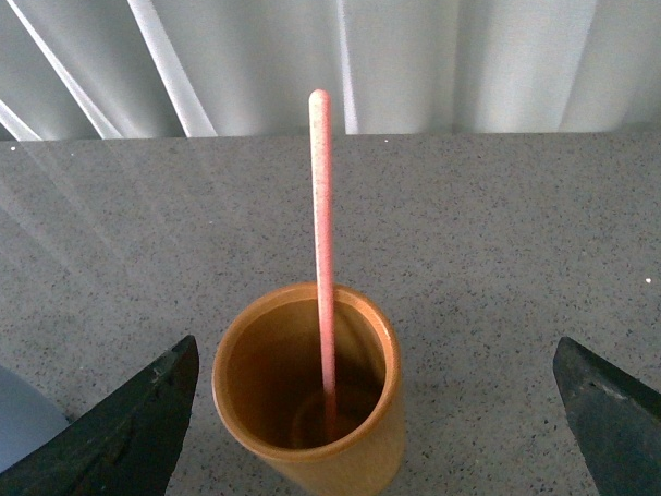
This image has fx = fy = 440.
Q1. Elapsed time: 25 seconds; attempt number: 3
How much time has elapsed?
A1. The elapsed time is 25 seconds.

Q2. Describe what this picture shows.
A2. A brown cup with a thin pink stick standing in it sits on a speckled grey surface, with pale curtains behind and dark gripper fingers at the sides.

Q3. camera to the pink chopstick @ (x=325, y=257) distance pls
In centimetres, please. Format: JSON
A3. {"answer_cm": 19.0}

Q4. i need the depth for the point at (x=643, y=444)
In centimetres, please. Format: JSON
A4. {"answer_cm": 7.4}

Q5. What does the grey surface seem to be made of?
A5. It seems to be made of speckled stone or a stone-like material.

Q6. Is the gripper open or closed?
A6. It is open.

